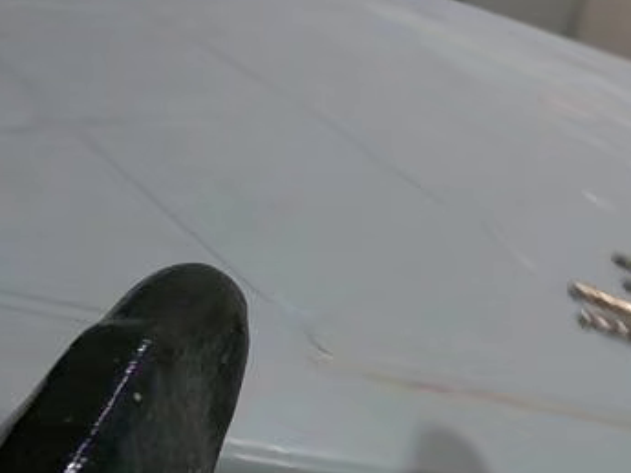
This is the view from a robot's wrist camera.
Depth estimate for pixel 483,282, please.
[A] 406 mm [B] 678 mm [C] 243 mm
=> [C] 243 mm
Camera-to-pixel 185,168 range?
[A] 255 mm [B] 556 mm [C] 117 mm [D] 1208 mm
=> [A] 255 mm
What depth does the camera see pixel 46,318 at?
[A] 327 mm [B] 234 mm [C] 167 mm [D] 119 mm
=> [C] 167 mm
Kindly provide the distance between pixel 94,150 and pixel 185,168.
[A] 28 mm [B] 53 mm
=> [A] 28 mm
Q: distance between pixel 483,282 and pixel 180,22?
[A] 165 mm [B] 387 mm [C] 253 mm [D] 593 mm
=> [C] 253 mm
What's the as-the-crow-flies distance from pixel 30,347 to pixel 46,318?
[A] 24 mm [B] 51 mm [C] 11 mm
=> [C] 11 mm
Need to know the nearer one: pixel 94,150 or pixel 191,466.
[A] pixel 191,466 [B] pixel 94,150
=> [A] pixel 191,466
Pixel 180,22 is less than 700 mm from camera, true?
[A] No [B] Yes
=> [B] Yes
